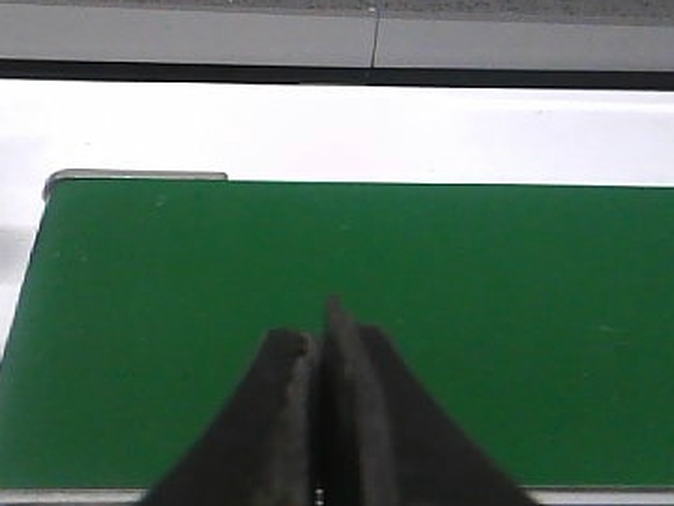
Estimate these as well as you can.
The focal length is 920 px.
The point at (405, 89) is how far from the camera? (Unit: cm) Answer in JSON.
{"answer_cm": 58.4}
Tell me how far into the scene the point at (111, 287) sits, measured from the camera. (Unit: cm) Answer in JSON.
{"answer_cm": 36.2}
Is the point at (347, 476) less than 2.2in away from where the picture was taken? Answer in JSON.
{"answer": false}
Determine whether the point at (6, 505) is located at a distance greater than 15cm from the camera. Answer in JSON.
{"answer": true}
